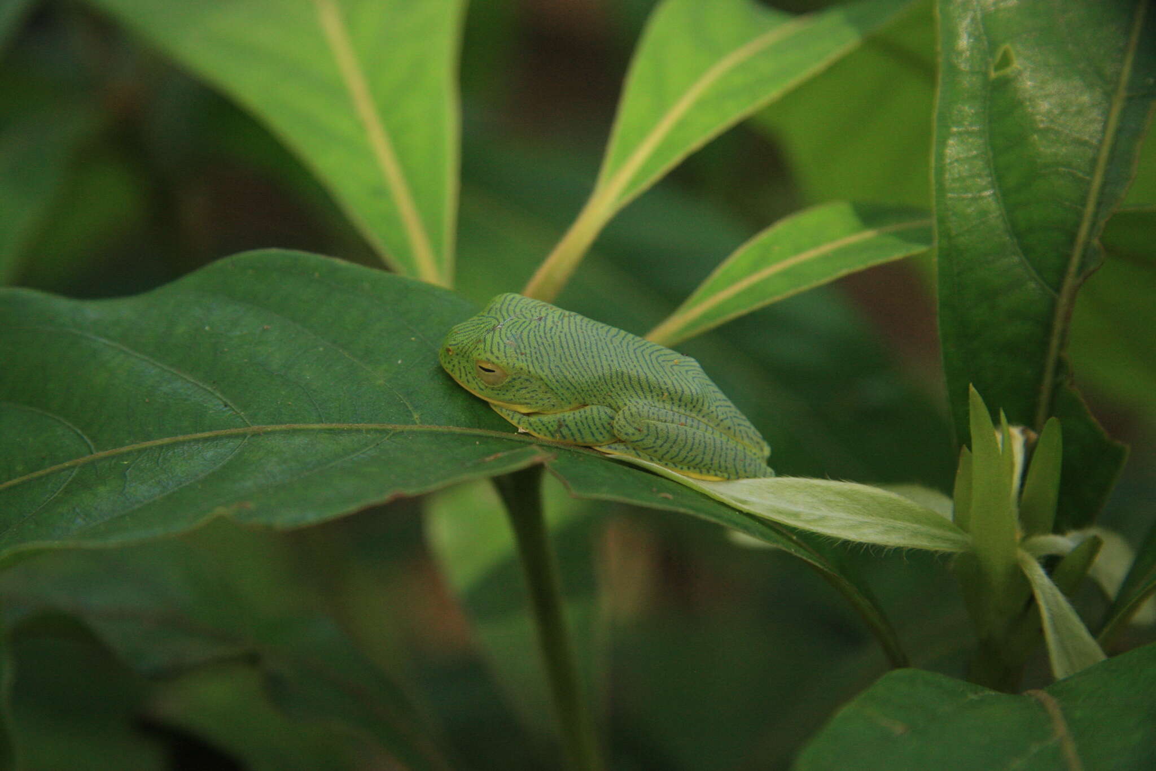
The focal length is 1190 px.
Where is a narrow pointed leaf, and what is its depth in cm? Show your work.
Position in the image: (832, 509)
Edges: (629, 460), (969, 539)
Size in pixels = √((969 − 629)² + (539 − 460)²) = 349 px
Actual size ≈ 4.8 cm
Depth = focal length × actual size / size in pixels = 1190 × 4.8 / 349 = 16.4 cm
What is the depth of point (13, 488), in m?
0.155
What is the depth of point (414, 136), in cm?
22.1
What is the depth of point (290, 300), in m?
0.173
